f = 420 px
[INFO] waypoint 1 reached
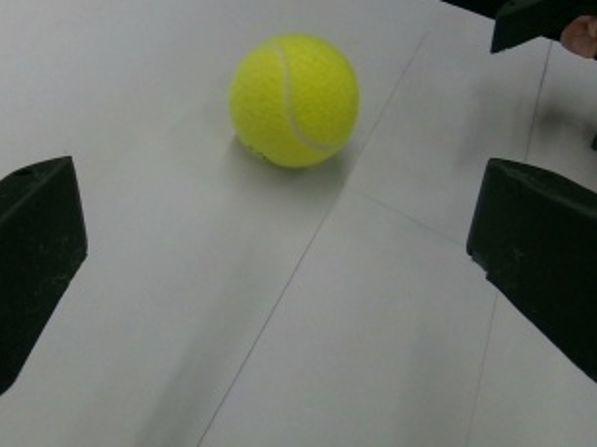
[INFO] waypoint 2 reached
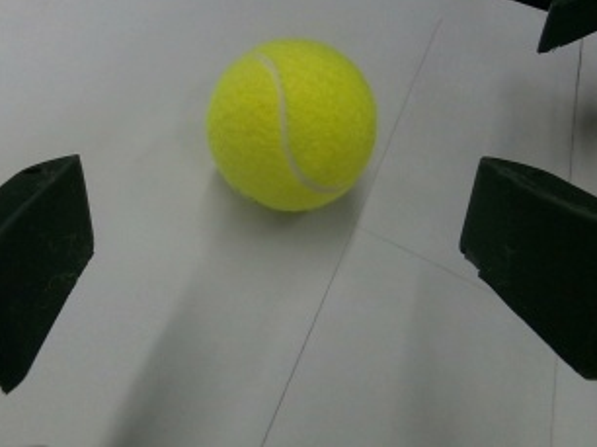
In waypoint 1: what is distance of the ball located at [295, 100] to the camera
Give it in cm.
19.2 cm
